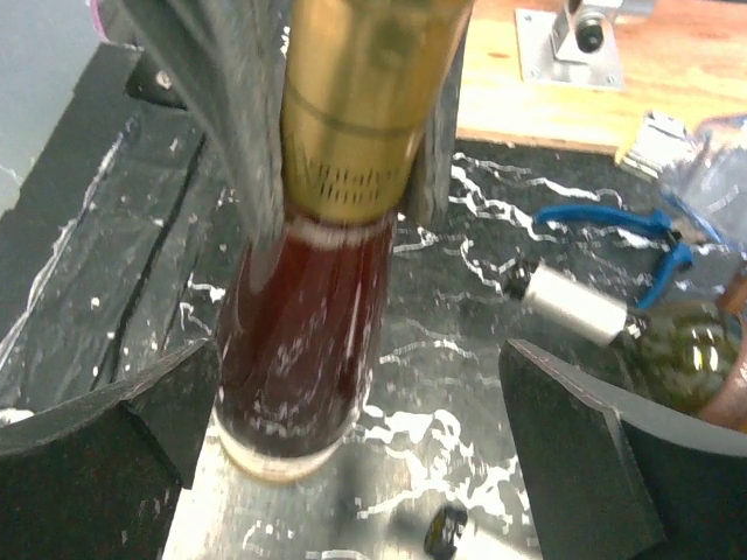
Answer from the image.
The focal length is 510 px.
Q1. How far is the bottle at (372,49) from my fingertips?
A1. 89 millimeters

Q2. Is the black cap at (448,524) sitting left or right of the fingertips?
A2. right

